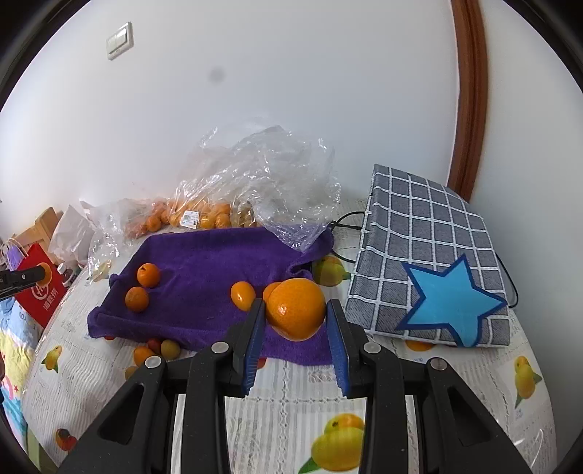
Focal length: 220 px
**If I'm looking through this camera, how far away is the spot at pixel (272, 191), in cm?**
39.3

**What's the depth of the spot at pixel (348, 177) in this frame, in cm?**
49.7

**Can you tell if the spot at pixel (453, 196) is more than 60 cm away from the camera?**
Nope.

